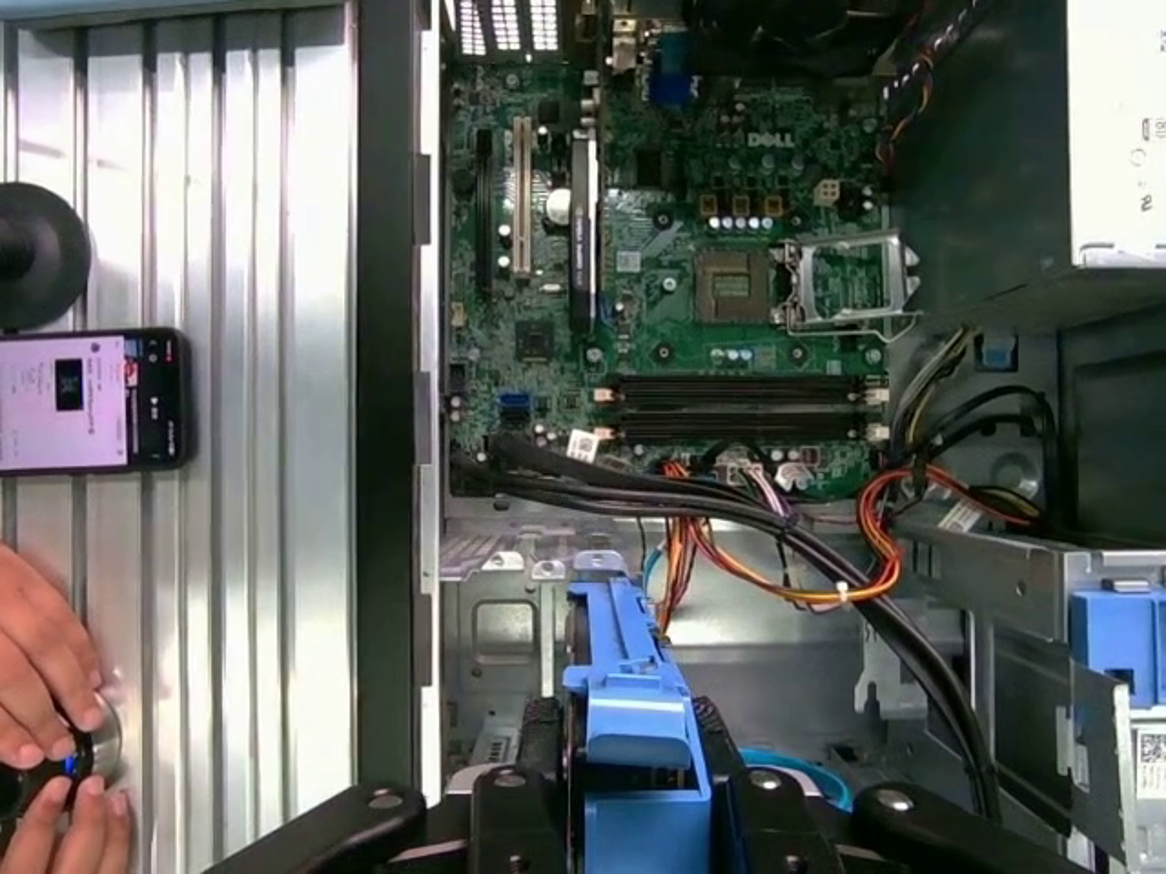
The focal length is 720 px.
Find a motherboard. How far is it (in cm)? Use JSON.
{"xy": [645, 341], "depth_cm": 40.0}
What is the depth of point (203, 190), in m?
0.41
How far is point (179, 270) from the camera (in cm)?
41.2
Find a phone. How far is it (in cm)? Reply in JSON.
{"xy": [95, 401], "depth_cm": 39.7}
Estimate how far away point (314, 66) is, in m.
0.42
